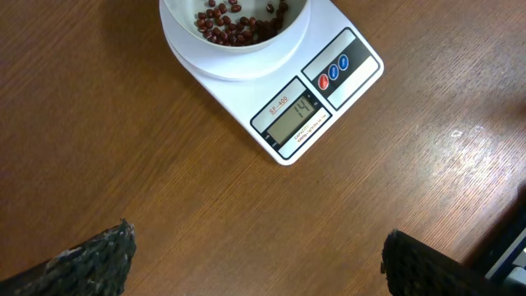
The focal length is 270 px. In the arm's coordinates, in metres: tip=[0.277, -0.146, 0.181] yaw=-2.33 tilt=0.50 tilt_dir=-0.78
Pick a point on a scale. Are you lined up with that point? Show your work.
Scale: pixel (288, 86)
Going straight down, the gripper lands at: (259, 187)
Gap right in the picture ≈ 0.027 m
Gap up in the picture ≈ 0.103 m
Picture right, in the arm's axes = (cos(yaw), sin(yaw)) = (cos(-2.33), sin(-2.33)) = (-0.688, -0.725)
Picture up, in the arm's axes = (-sin(yaw), cos(yaw)) = (0.725, -0.688)
Move = gap right × picture right + gap up × picture up = 0.027 × (-0.688, -0.725) + 0.103 × (0.725, -0.688) = (0.056, -0.090) m
Goal = tip + move = (0.277, -0.146) + (0.056, -0.090) = (0.333, -0.236) m
Distance to move = √(0.056² + (-0.090)²) = 0.106 m
Lined up (within 0.02 m)? 0.106 ≥ 0.02, so no
